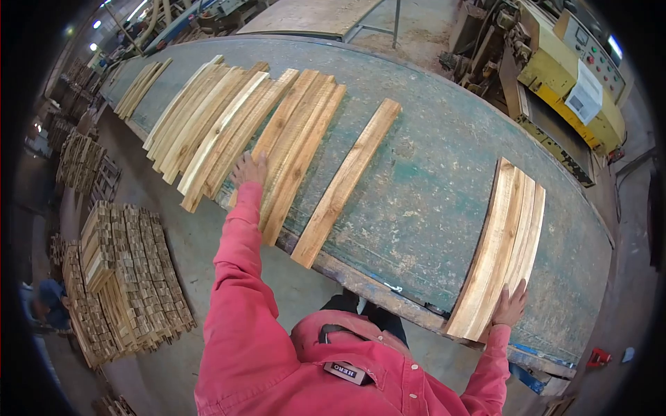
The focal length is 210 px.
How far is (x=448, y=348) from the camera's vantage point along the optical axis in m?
1.043

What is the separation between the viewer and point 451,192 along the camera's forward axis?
508mm

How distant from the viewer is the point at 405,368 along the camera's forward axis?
282 mm

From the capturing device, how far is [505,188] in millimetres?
471

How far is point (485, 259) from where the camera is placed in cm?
44.4

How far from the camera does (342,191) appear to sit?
508mm

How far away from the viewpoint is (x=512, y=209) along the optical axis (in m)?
0.463

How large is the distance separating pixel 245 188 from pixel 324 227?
21.0 centimetres

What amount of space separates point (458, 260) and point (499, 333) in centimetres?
23.2

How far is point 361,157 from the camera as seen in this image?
1.706ft

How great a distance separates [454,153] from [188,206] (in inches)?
31.77

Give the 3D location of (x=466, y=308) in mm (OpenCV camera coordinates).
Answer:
(318, 227, 428)

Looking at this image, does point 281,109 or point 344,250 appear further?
point 281,109

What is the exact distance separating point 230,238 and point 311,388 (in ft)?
0.960

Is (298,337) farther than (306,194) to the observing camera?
No

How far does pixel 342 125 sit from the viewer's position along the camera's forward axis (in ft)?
1.873

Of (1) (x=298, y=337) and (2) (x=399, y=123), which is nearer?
(1) (x=298, y=337)

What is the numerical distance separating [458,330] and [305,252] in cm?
43.3

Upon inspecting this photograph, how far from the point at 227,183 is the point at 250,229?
259 mm

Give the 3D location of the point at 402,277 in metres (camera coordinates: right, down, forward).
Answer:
(0.154, 0.144, 0.486)

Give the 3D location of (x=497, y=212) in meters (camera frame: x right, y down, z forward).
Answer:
(0.429, -0.015, 0.462)
